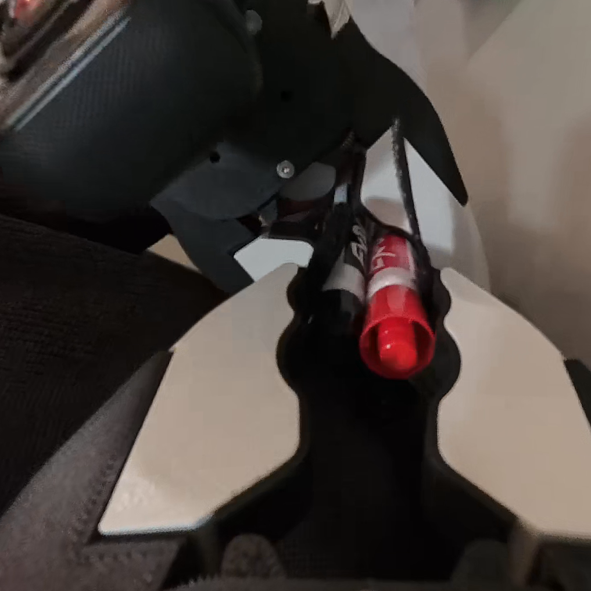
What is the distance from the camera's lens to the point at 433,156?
15.7 centimetres

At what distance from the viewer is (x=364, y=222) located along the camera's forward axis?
0.552 ft

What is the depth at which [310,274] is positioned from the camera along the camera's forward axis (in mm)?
136

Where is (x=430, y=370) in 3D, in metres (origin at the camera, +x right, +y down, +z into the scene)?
(0.089, 0.048, 0.288)

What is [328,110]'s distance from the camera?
149mm

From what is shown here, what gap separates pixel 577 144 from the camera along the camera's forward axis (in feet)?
0.664

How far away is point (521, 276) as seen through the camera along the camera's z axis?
0.202m

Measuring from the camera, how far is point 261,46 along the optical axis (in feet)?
0.467

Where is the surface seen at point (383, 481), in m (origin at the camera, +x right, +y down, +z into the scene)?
(0.052, 0.104, 0.256)

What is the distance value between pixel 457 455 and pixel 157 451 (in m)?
0.047

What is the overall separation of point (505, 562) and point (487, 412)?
0.087ft

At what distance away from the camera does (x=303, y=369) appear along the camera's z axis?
0.283m

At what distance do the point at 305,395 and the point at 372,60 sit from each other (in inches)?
7.34

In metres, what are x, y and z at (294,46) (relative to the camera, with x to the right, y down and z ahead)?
(0.002, -0.074, 0.142)

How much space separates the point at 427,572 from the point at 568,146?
0.739 feet

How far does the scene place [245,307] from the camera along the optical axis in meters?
0.112
